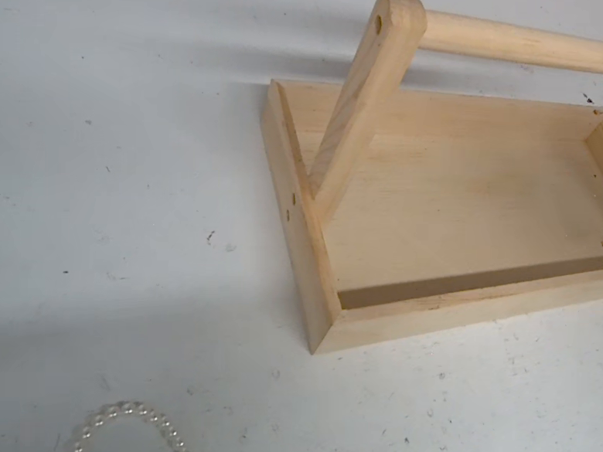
- pixel (233,436) distance to camera: 252 millimetres
- foreground pick, pixel (309,287) vs pixel (458,219): Pixel (309,287)
- pixel (554,292) depth from viewpoint: 300 millimetres
- pixel (165,164) distance from viewpoint: 322 millimetres
- pixel (52,106) distance to camera: 327 millimetres
